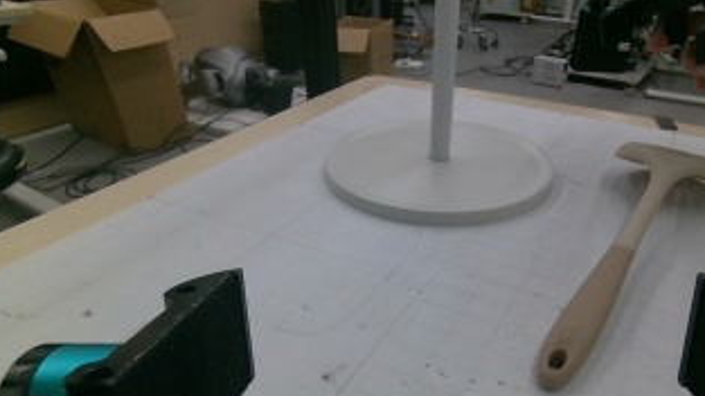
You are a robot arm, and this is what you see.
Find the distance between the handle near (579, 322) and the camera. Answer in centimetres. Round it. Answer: Around 27 centimetres
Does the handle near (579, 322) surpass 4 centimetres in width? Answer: No
